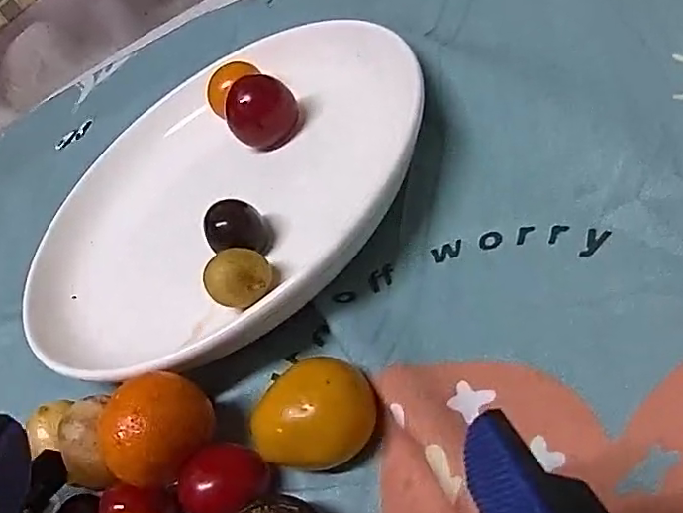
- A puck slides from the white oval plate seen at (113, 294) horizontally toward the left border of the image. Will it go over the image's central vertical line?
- no
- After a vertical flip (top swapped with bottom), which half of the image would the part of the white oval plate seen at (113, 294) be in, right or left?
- left
